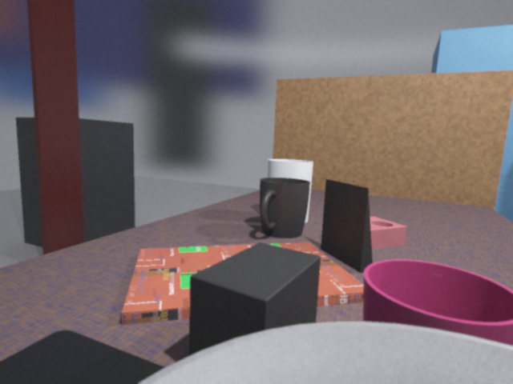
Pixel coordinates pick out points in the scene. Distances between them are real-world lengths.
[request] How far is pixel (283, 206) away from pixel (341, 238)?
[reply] 11.4 cm
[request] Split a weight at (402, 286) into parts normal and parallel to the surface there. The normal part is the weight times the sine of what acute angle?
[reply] 4°
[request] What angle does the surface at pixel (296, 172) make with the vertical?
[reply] 1°
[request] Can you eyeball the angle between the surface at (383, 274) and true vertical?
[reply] 3°
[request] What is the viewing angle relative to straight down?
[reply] 81°
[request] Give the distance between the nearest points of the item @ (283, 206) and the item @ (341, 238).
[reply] 5.4 cm
